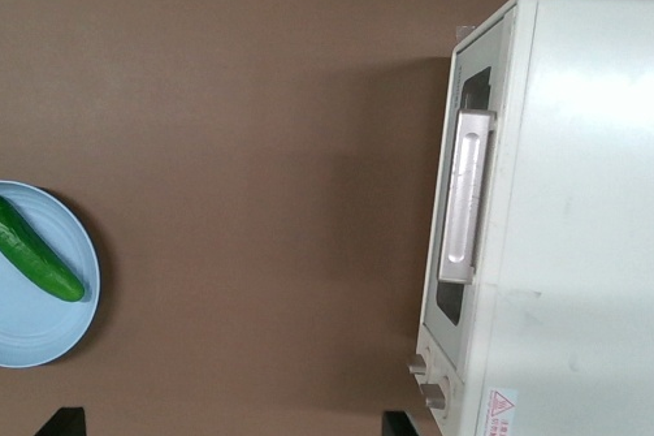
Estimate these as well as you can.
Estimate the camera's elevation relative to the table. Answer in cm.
58.4
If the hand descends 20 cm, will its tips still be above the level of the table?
Yep
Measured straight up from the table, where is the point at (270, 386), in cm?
0.0
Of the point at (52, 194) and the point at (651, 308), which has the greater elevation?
point at (651, 308)
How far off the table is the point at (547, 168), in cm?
20.8
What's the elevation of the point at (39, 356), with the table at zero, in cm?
1.9
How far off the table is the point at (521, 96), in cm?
20.7
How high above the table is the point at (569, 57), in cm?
20.8
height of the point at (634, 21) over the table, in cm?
20.8
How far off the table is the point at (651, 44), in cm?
20.9
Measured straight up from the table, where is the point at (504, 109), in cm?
20.6
